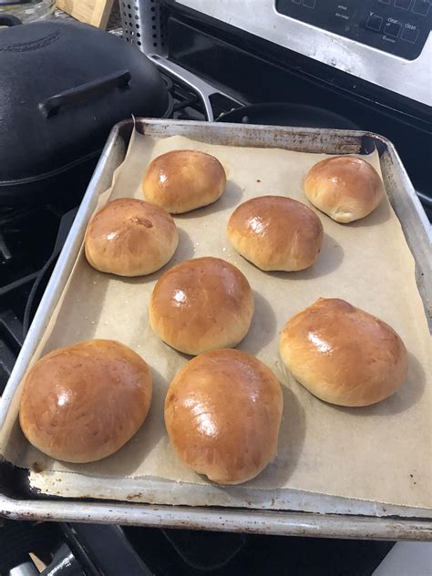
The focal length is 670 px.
Looking at this photo, what's the depth of the baked bun at (224, 416) (cm)? Roughly is fine.
Answer: 56 centimetres.
Looking at this photo, what's the depth of the pot handle at (85, 92) (cm)? Roughly is fine.
Answer: 73 centimetres.
What's the baked bun at (224, 416)'s width (cm)? Roughly is fine.
Answer: 10 centimetres.
